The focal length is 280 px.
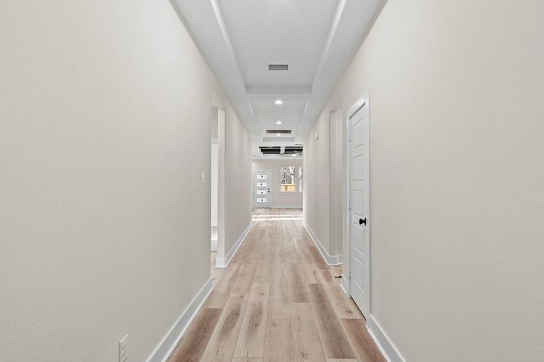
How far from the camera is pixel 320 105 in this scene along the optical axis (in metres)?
4.79

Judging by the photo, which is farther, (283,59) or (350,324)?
(283,59)

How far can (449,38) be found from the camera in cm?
126

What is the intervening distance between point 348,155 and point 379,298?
1.55 m

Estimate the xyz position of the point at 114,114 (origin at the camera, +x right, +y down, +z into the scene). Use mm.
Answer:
(-755, -321, 1388)

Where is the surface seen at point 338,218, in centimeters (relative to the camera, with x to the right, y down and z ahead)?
(105, 60, 445)

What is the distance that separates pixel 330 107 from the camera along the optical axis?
4.28 metres

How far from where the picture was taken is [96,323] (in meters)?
1.27

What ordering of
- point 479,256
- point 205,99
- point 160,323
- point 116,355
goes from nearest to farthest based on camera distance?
point 479,256 < point 116,355 < point 160,323 < point 205,99

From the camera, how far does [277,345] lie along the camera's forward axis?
214cm

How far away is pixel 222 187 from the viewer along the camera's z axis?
4319 mm

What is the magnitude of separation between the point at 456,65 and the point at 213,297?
2.97 m

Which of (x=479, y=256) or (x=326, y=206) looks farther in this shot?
(x=326, y=206)

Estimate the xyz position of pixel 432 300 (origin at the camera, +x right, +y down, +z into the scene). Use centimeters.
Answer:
(81, 60, 142)

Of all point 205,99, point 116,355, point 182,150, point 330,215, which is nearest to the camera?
point 116,355

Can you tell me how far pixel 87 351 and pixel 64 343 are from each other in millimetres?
159

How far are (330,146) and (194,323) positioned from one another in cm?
315

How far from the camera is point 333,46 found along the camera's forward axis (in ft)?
8.82

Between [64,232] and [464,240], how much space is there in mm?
1576

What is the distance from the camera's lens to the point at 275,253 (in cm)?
512

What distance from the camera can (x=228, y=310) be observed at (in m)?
2.78

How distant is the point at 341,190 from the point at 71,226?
12.6ft

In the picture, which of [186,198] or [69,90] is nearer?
[69,90]
